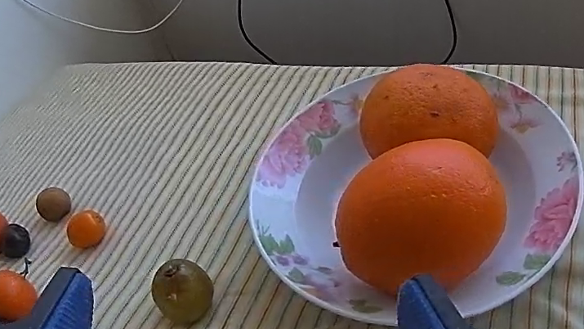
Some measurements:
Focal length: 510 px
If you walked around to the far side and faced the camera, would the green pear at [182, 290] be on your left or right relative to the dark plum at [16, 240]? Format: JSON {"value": "left"}
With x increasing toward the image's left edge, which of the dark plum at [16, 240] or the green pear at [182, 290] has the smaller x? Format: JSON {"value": "the green pear"}
